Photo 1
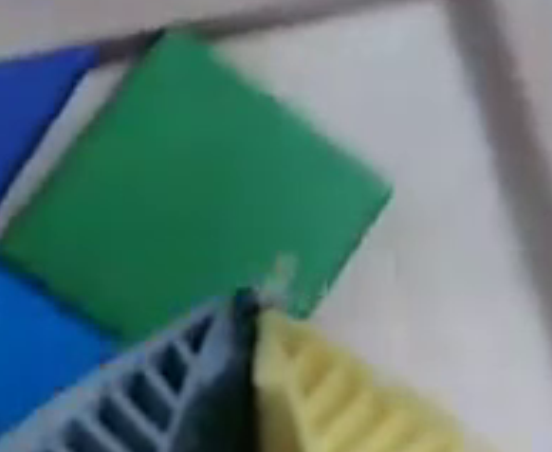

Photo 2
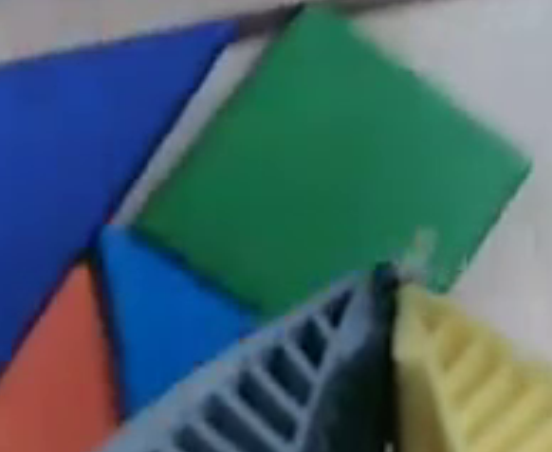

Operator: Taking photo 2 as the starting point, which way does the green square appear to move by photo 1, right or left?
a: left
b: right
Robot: a
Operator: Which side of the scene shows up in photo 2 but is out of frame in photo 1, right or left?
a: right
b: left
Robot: b
